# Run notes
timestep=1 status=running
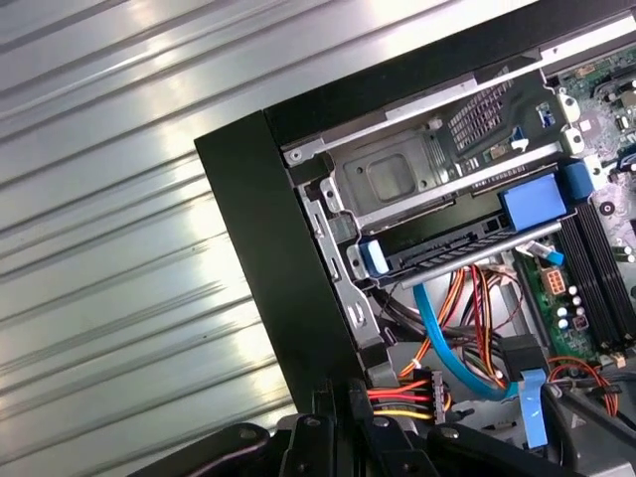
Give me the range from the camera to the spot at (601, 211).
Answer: 327 mm
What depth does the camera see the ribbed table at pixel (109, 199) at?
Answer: 362 mm
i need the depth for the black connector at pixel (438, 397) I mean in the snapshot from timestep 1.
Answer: 172 mm
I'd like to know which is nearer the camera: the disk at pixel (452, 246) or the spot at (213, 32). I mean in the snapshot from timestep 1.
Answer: the disk at pixel (452, 246)
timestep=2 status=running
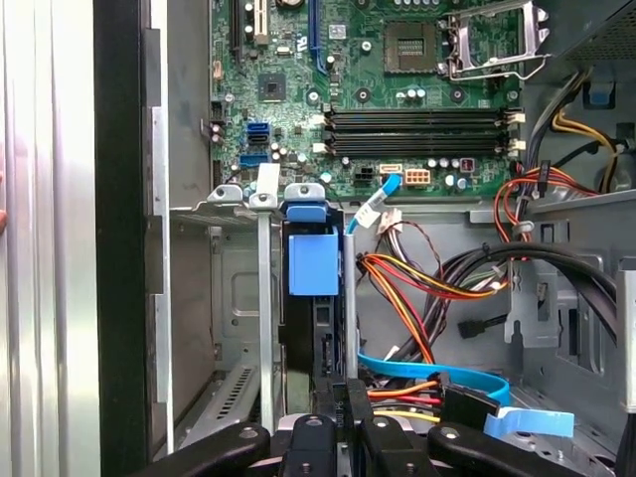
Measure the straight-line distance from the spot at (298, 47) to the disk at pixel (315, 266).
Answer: 219 mm
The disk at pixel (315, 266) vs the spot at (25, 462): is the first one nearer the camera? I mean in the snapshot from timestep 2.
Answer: yes
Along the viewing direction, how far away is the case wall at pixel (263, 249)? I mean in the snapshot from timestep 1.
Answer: 180 mm
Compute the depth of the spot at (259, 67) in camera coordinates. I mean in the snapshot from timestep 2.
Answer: 311 mm
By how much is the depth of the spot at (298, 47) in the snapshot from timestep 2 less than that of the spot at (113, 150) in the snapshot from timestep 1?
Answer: 50 mm
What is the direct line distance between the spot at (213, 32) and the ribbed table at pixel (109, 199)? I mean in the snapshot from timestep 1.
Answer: 180 mm
